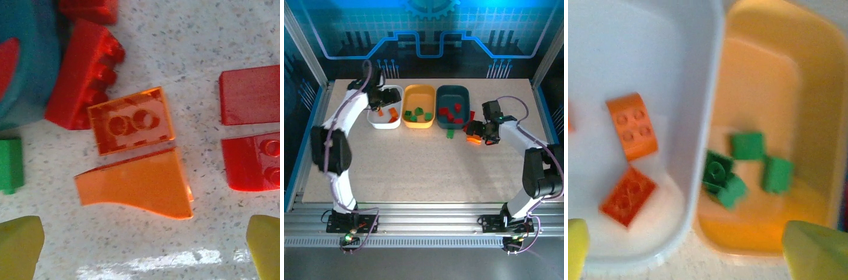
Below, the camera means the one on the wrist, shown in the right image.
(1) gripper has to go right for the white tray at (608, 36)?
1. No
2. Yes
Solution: 1
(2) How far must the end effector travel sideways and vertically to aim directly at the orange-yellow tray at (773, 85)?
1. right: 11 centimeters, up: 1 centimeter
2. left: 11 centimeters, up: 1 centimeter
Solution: 1
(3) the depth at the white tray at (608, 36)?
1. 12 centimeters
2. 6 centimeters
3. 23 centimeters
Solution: 3
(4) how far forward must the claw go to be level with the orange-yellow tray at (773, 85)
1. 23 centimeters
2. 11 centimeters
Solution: 1
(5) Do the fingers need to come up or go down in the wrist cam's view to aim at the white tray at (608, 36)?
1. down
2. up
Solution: 2
